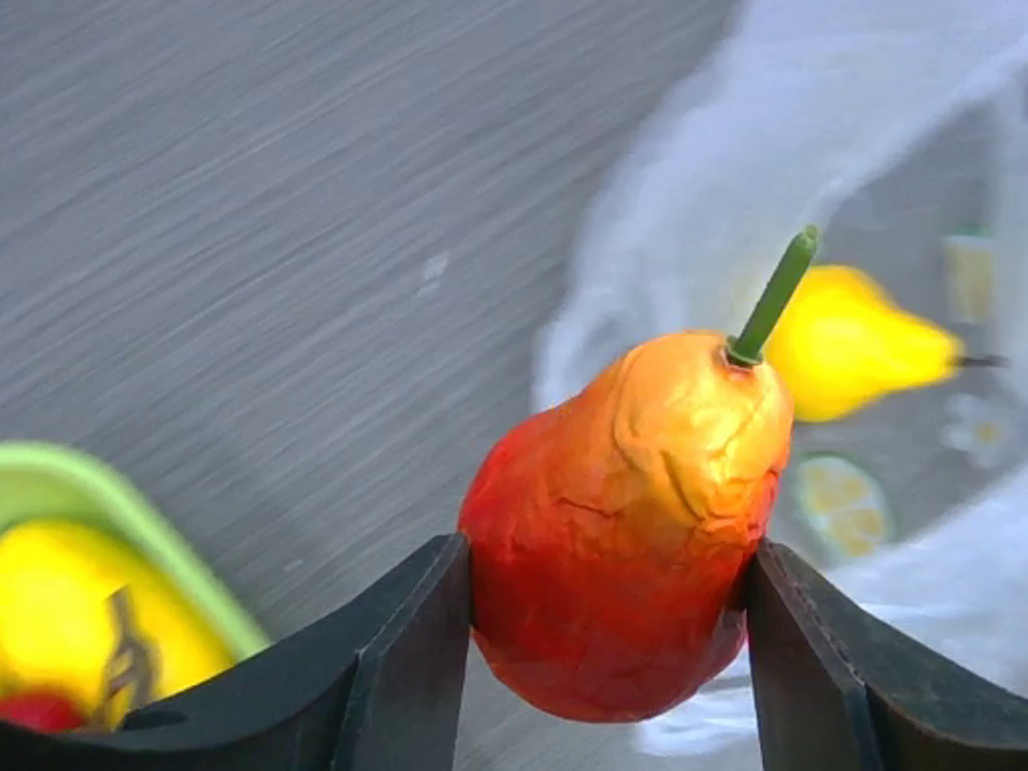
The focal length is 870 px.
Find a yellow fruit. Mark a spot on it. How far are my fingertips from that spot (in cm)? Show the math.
Where the fingertips would meet: pixel (600, 554), depth ≈ 14.9 cm
Yellow fruit: pixel (857, 350), depth ≈ 38.0 cm
Ahead = object depth − fingertip depth = 38.0 − 14.9 = 23.1 cm
Right of the fingertips ≈ 10.8 cm
Down from the fingertips ≈ -6.1 cm
Straight-line distance = √(ahead² + right² + down²) = √(23.1² + 10.8² + (-6.1)²) = 26.2 cm
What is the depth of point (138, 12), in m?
0.472
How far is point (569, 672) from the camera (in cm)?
14.0
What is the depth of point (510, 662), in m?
0.144
